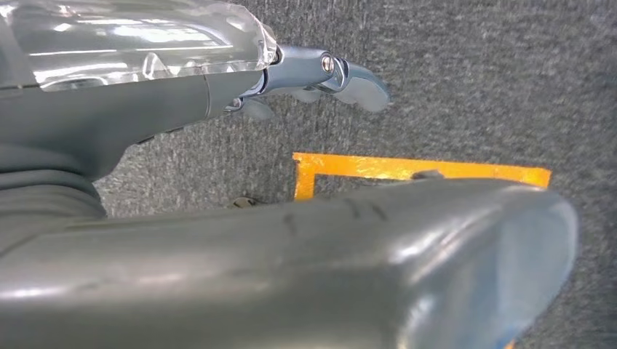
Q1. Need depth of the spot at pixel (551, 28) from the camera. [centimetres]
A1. ~26 centimetres

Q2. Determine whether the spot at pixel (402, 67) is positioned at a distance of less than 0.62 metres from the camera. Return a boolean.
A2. True

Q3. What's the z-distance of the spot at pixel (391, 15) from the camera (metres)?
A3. ~0.26 metres

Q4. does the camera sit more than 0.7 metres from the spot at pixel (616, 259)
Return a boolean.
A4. False

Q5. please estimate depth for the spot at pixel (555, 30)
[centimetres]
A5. ~26 centimetres

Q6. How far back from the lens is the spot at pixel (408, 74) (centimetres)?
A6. ~28 centimetres

